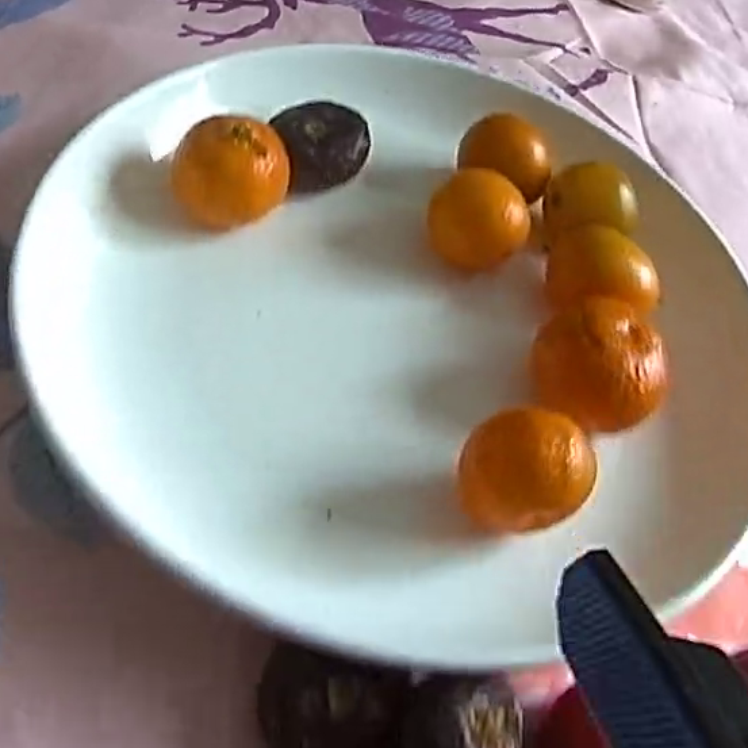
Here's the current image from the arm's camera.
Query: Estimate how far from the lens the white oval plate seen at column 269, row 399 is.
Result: Around 25 cm.
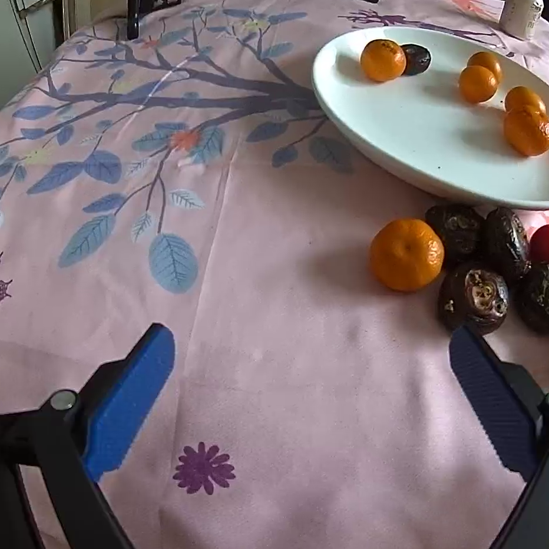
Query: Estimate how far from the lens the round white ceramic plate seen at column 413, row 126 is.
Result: Around 27 cm.
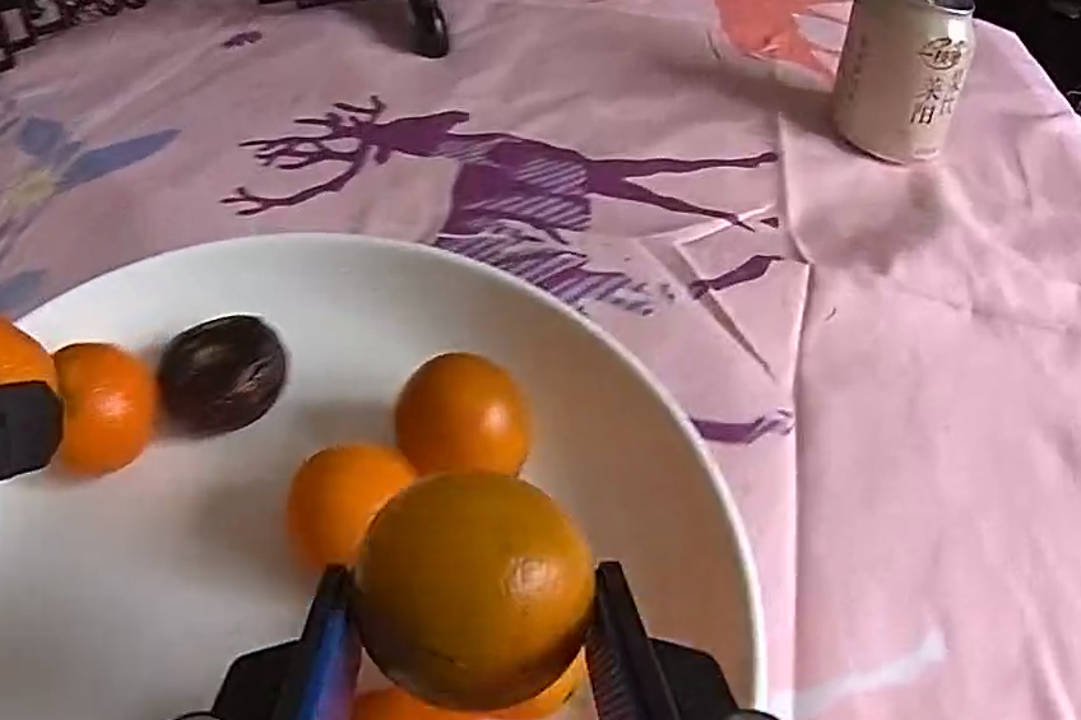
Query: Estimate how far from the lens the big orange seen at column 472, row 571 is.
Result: Around 10 cm.
